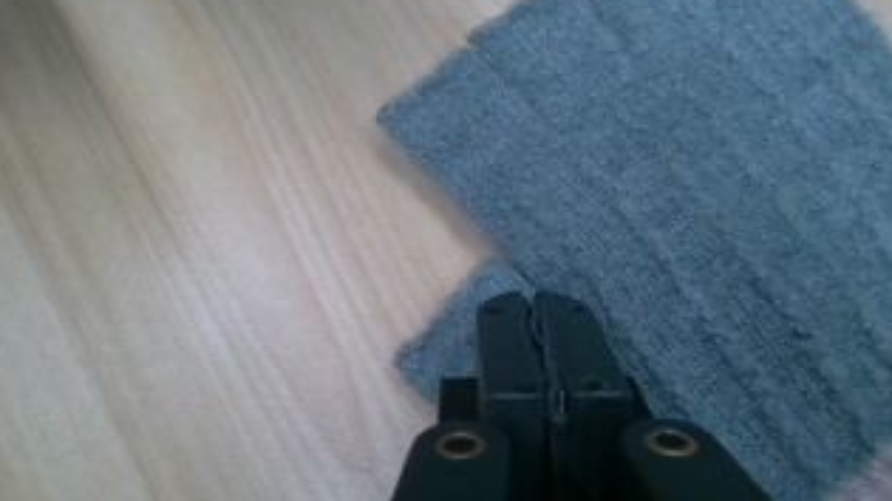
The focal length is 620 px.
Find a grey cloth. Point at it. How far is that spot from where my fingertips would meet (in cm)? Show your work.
Where the fingertips would meet: at (526, 335), depth: about 11.2 cm
Grey cloth: at (681, 131), depth: about 12.4 cm
Forward = object depth - fingertip depth = 12.4 - 11.2 = 1.2 cm
Right of the fingertips: about 3.2 cm
Down from the fingertips: about -4.0 cm
Total distance = sqrt(forward^2 + right^2 + down^2) = sqrt(1.2^2 + 3.2^2 + (-4.0)^2) = 5.3 cm
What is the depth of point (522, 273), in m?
0.10
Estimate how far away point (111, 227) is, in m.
0.13
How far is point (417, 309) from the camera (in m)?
0.12
